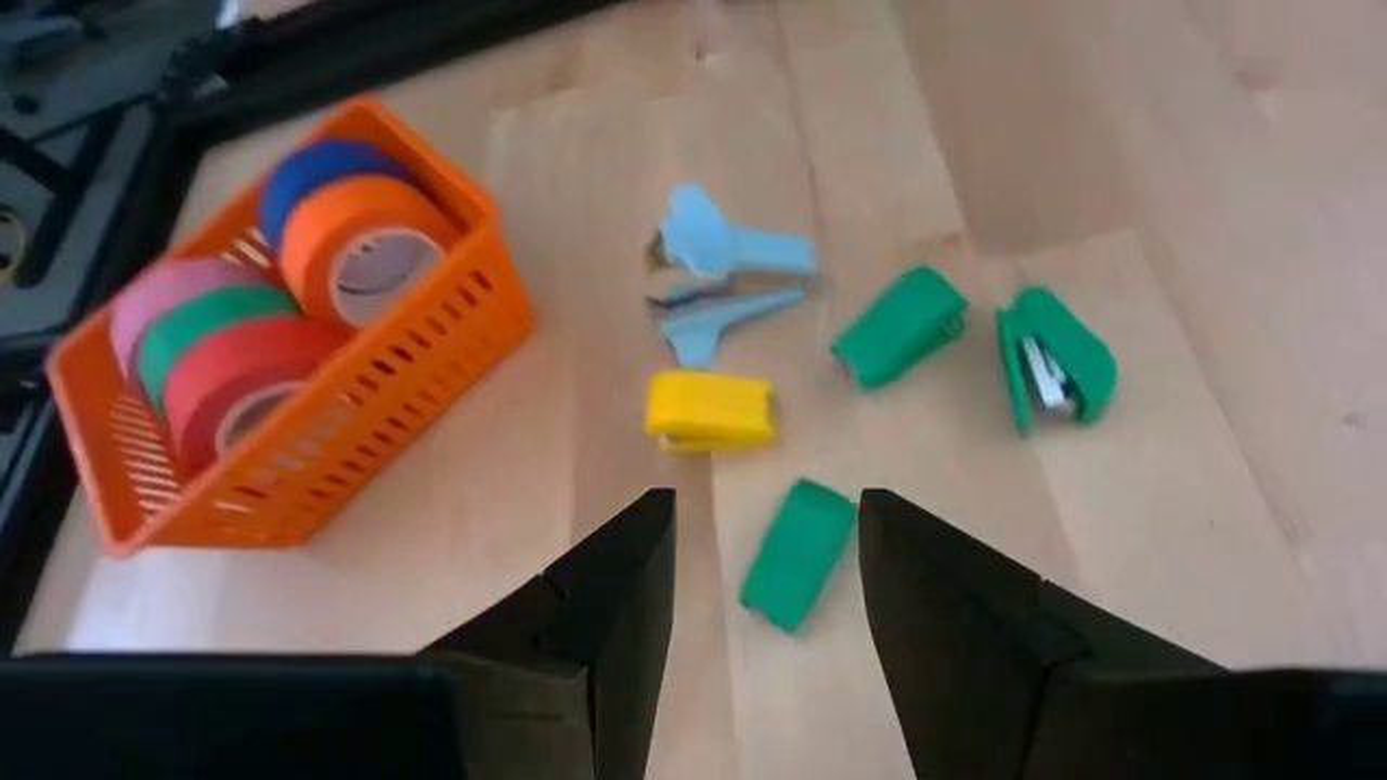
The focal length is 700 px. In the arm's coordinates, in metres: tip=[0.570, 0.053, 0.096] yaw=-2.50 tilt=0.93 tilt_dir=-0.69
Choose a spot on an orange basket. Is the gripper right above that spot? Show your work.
Orange basket: pixel (412, 380)
Going straight down, the gripper lands at: (845, 642)
Error right in the image: about -0.133 m
Error up in the image: about 0.088 m
Image right, in the arm's axes = (cos(yaw), sin(yaw)) = (cos(-2.50), sin(-2.50)) = (-0.801, -0.598)
Image up, in the arm's axes = (-sin(yaw), cos(yaw)) = (0.598, -0.801)
Move = error right * image right + error up * image up = -0.133 * (-0.801, -0.598) + 0.088 * (0.598, -0.801) = (0.159, 0.009) m
Goal = tip + move = (0.570, 0.053) + (0.159, 0.009) = (0.729, 0.062) m
Distance to move = sqrt(0.159^2 + 0.009^2) = 0.159 m
Lined up (within 0.02 m)? 0.159 >= 0.02, so no
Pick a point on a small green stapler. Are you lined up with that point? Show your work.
Small green stapler: pixel (798, 553)
Going straight down, the gripper lands at: (845, 642)
Error right in the image: about -0.008 m
Error up in the image: about 0.020 m
Image right, in the arm's axes = (cos(yaw), sin(yaw)) = (cos(-2.50), sin(-2.50)) = (-0.801, -0.598)
Image up, in the arm's axes = (-sin(yaw), cos(yaw)) = (0.598, -0.801)
Move = error right * image right + error up * image up = -0.008 * (-0.801, -0.598) + 0.020 * (0.598, -0.801) = (0.018, -0.011) m
Goal = tip + move = (0.570, 0.053) + (0.018, -0.011) = (0.588, 0.042) m
Distance to move = sqrt(0.018^2 + (-0.011)^2) = 0.021 m
Lined up (within 0.02 m)? 0.021 >= 0.02, so no
